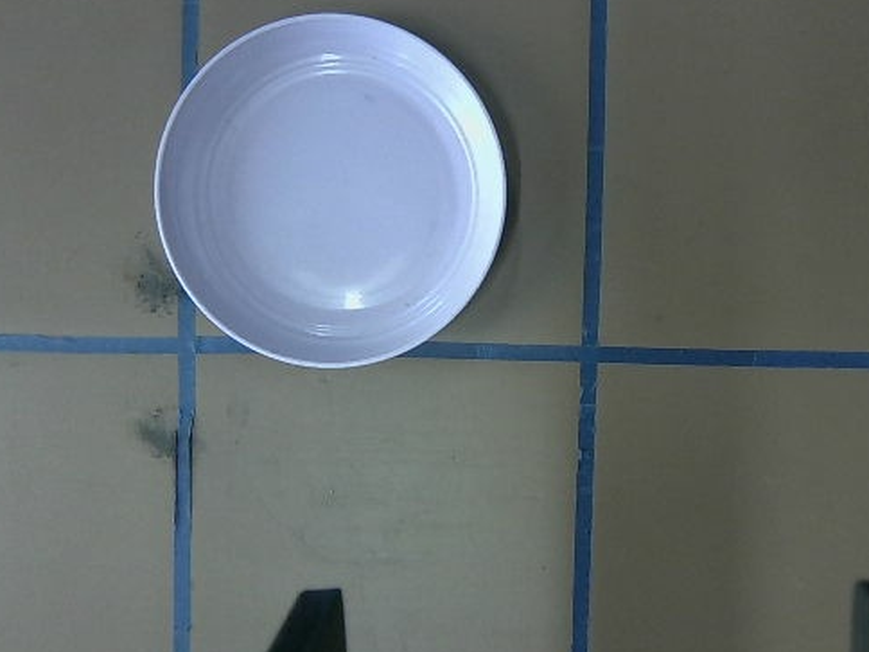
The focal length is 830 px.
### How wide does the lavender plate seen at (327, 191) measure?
~19.8 centimetres

